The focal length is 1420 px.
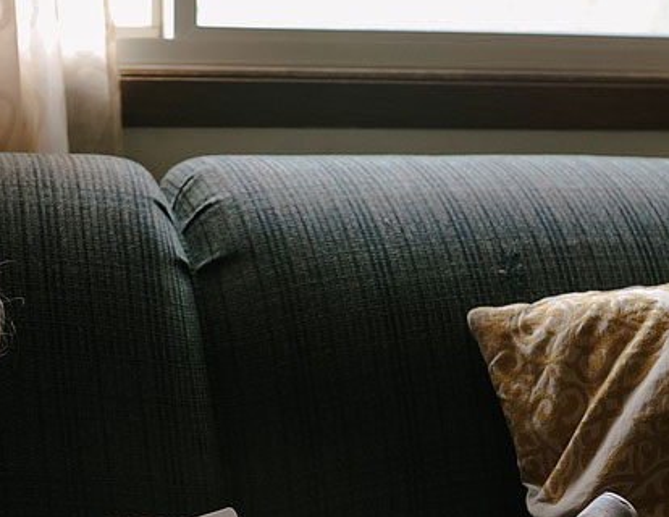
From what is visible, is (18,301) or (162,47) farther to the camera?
(162,47)

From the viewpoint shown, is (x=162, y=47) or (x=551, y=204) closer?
(x=551, y=204)

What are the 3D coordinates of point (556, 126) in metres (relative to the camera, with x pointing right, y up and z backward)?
(0.37, 0.22, -2.37)

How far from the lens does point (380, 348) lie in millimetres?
1731

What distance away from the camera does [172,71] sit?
7.17ft

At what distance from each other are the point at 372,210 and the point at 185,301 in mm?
277

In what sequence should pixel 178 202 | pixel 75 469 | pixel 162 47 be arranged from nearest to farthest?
pixel 75 469, pixel 178 202, pixel 162 47

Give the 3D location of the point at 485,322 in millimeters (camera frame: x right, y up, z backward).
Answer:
(184, -78, -1738)

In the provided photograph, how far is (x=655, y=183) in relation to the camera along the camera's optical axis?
6.58 feet

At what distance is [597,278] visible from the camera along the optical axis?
1840mm

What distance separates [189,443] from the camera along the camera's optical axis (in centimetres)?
164

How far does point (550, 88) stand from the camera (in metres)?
2.36

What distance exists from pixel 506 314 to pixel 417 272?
0.13 m

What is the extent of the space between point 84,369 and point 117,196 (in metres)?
0.25

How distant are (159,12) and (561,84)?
67cm

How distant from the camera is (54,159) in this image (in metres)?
1.80

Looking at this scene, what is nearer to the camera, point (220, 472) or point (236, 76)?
point (220, 472)

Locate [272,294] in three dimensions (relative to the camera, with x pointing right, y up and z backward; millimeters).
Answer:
(-77, -45, -1743)

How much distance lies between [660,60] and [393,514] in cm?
115

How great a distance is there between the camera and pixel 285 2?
93.3 inches

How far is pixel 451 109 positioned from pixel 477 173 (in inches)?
15.1

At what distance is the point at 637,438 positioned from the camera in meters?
1.58

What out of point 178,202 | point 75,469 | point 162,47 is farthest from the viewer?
point 162,47
